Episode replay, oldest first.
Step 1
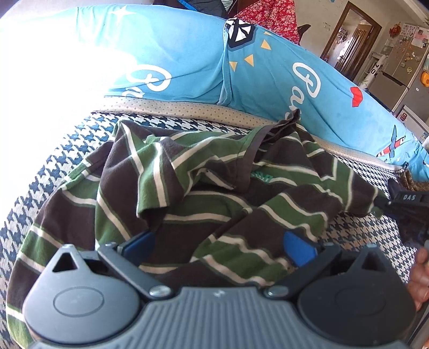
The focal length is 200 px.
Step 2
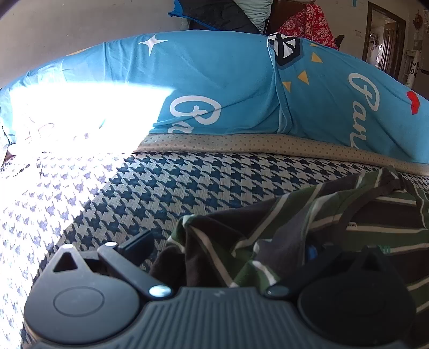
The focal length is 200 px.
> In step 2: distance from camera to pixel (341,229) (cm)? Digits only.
16.7
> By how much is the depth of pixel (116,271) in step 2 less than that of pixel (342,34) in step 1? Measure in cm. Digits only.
255.5
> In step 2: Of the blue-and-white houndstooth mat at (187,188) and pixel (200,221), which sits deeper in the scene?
blue-and-white houndstooth mat at (187,188)
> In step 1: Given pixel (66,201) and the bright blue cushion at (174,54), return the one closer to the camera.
pixel (66,201)
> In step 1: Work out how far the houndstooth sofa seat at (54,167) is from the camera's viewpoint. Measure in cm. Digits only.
18.0
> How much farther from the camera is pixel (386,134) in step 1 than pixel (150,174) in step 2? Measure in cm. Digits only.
22.7
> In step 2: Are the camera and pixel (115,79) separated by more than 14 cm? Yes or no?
yes
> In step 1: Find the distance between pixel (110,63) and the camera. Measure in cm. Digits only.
24.7
